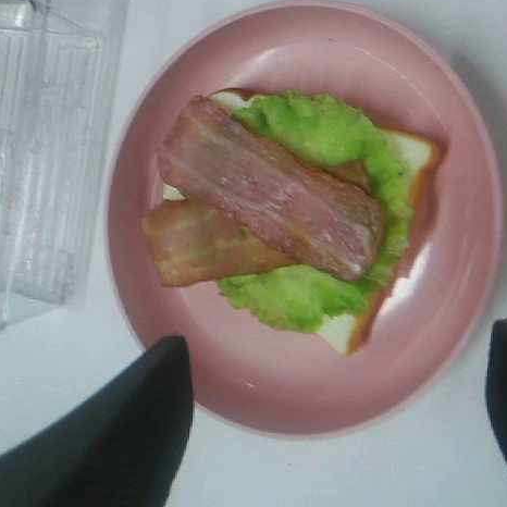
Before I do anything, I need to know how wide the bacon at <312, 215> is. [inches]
About 1.6 in, judging by the image.
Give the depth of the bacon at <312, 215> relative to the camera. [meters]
The camera is 0.247 m from the bacon at <312, 215>.
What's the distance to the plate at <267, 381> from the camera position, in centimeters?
28.5 cm or so.
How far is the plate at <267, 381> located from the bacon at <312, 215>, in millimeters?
Looks like 97 mm.
